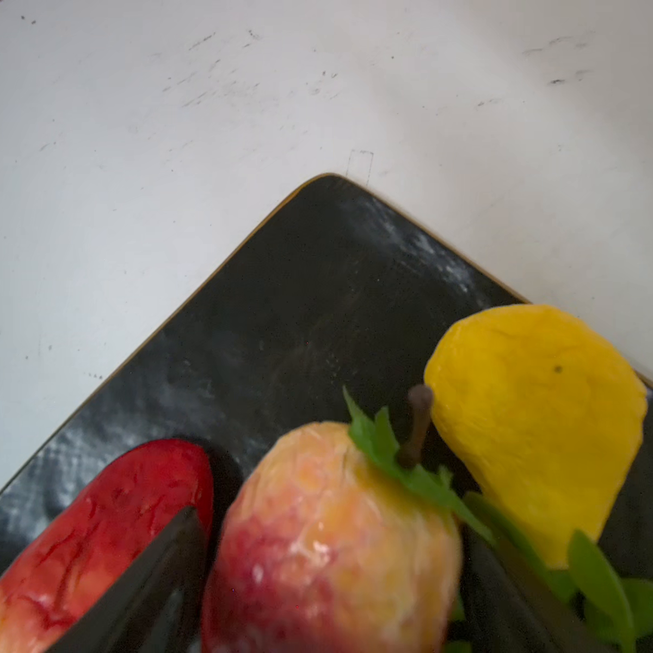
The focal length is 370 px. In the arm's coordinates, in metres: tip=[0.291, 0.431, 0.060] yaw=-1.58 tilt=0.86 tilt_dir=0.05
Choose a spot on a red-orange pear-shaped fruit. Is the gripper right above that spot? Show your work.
Red-orange pear-shaped fruit: at (332, 553)
Where the gripper would land: (323, 526)
Offset right in the picture ≈ 0.004 m
Offset up in the picture ≈ -0.002 m
Picture right, in the arm's axes = (cos(yaw), sin(yaw)) = (cos(-1.58), sin(-1.58)) = (-0.009, -1.000)
Picture up, in the arm's axes = (-sin(yaw), cos(yaw)) = (1.000, -0.009)
Move = offset right × picture right + offset up × picture up = 0.004 × (-0.009, -1.000) + (-0.002) × (1.000, -0.009) = (-0.002, -0.004) m
Goal = tip + move = (0.291, 0.431) + (-0.002, -0.004) = (0.289, 0.427) m
Distance to move = √((-0.002)² + (-0.004)²) = 0.004 m
Lined up (within 0.02 m)? 0.004 < 0.02, so yes
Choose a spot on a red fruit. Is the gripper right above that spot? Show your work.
Red fruit: at (111, 531)
Where the gripper would land: (323, 526)
Offset right in the picture ≈ -0.061 m
Offset up in the picture ≈ -0.003 m
Picture right, in the arm's axes = (cos(yaw), sin(yaw)) = (cos(-1.58), sin(-1.58)) = (-0.009, -1.000)
Picture up, in the arm's axes = (-sin(yaw), cos(yaw)) = (1.000, -0.009)
Move = offset right × picture right + offset up × picture up = -0.061 × (-0.009, -1.000) + (-0.003) × (1.000, -0.009) = (-0.002, 0.061) m
Goal = tip + move = (0.291, 0.431) + (-0.002, 0.061) = (0.289, 0.492) m
Distance to move = √((-0.002)² + 0.061²) = 0.061 m
Lined up (within 0.02 m)? 0.061 ≥ 0.02, so no
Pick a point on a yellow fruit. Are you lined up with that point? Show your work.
Yellow fruit: at (541, 419)
Where the gripper would land: (323, 526)
Offset right in the picture ≈ 0.054 m
Offset up in the picture ≈ 0.022 m
Picture right, in the arm's axes = (cos(yaw), sin(yaw)) = (cos(-1.58), sin(-1.58)) = (-0.009, -1.000)
Picture up, in the arm's axes = (-sin(yaw), cos(yaw)) = (1.000, -0.009)
Move = offset right × picture right + offset up × picture up = 0.054 × (-0.009, -1.000) + 0.022 × (1.000, -0.009) = (0.022, -0.054) m
Goal = tip + move = (0.291, 0.431) + (0.022, -0.054) = (0.313, 0.377) m
Distance to move = √(0.022² + (-0.054)²) = 0.058 m
Lined up (within 0.02 m)? 0.058 ≥ 0.02, so no
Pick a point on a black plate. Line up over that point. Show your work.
Black plate: at (302, 317)
Where the gripper would land: (323, 526)
Offset right in the picture ≈ -0.011 m
Offset up in the picture ≈ 0.069 m
Picture right, in the arm's axes = (cos(yaw), sin(yaw)) = (cos(-1.58), sin(-1.58)) = (-0.009, -1.000)
Picture up, in the arm's axes = (-sin(yaw), cos(yaw)) = (1.000, -0.009)
Move = offset right × picture right + offset up × picture up = -0.011 × (-0.009, -1.000) + 0.069 × (1.000, -0.009) = (0.069, 0.010) m
Goal = tip + move = (0.291, 0.431) + (0.069, 0.010) = (0.360, 0.441) m
Distance to move = √(0.069² + 0.010²) = 0.070 m
Lined up to begin with (within 0.02 m)? 0.070 ≥ 0.02, so no
